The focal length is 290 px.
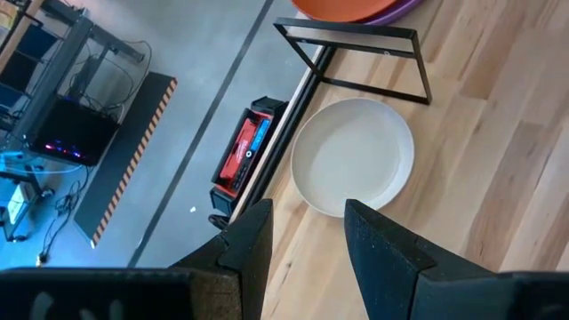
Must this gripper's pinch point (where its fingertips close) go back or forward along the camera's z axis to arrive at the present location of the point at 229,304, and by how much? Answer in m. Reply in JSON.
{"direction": "back", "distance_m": 0.060}

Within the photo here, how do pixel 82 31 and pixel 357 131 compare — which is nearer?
pixel 357 131

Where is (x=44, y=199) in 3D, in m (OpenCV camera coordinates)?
(-2.533, 0.389, 2.974)

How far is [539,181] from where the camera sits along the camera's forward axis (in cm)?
35.0

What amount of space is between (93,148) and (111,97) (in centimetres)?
56.1

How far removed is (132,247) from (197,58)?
1.551 m

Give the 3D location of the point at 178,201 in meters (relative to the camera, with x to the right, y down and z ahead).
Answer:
(-0.738, 0.266, 1.961)

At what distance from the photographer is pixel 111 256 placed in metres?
2.138

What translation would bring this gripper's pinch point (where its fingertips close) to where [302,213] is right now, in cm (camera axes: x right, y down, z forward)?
(1.8, 7.0, 38.8)

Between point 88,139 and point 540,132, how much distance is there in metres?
3.018

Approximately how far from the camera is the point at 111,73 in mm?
2808

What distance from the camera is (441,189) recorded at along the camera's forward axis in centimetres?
40.1

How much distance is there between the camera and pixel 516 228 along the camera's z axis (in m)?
0.347

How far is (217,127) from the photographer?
1.989 meters

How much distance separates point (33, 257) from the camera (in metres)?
2.711

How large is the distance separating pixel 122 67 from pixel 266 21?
171.2 centimetres

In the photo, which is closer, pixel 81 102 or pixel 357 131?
pixel 357 131

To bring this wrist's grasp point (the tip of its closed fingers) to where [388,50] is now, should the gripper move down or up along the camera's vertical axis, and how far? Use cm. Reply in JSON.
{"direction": "up", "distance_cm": 15.5}

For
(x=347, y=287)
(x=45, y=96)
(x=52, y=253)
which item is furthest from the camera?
(x=52, y=253)

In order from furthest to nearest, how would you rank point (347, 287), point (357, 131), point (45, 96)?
point (45, 96) → point (357, 131) → point (347, 287)

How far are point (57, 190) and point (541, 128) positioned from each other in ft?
12.063

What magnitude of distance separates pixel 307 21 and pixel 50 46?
3156 mm

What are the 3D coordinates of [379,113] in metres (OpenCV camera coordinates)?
(0.150, -0.079, 0.466)

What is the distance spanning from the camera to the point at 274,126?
1.189 metres

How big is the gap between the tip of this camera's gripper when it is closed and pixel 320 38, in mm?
350

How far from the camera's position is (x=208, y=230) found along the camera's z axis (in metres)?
1.749
